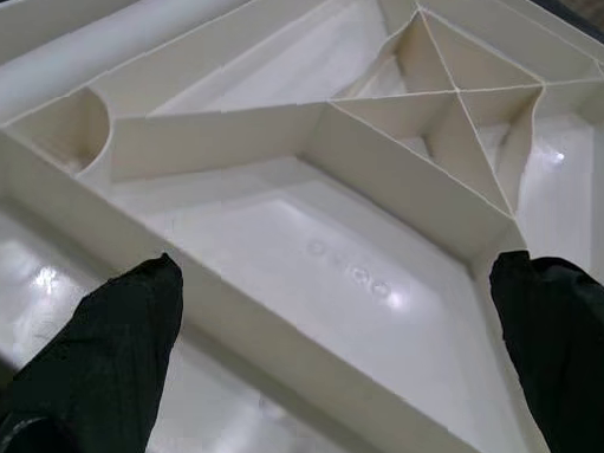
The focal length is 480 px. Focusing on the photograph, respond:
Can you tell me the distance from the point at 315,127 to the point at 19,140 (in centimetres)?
11.1

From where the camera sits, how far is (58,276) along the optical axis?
5.55 inches

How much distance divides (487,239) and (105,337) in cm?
16.7

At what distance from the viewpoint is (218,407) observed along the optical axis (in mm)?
136

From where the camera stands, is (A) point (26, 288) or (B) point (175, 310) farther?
(A) point (26, 288)

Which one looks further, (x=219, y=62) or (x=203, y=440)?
(x=219, y=62)

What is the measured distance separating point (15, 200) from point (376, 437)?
13.1 cm

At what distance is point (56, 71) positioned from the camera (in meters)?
0.165

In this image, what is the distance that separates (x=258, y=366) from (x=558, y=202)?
19.1 cm

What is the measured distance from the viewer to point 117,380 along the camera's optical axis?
0.223 ft

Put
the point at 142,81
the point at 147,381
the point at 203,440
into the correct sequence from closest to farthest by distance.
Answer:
the point at 147,381 → the point at 203,440 → the point at 142,81

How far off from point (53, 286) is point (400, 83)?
0.215 m

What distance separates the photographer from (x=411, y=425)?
0.429 ft

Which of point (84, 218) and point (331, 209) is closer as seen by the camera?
point (84, 218)

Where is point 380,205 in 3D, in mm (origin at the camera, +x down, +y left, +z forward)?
(-9, -34, 213)

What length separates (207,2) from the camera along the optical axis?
0.225 metres

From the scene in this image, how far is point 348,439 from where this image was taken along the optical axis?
0.465 feet

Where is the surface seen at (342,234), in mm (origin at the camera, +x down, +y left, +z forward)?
(3, -16, 196)

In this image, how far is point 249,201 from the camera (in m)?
0.189

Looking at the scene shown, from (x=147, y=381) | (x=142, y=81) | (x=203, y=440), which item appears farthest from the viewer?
(x=142, y=81)

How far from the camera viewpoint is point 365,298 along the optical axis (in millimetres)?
181

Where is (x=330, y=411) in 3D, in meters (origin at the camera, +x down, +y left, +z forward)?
(0.055, -0.008, 0.143)
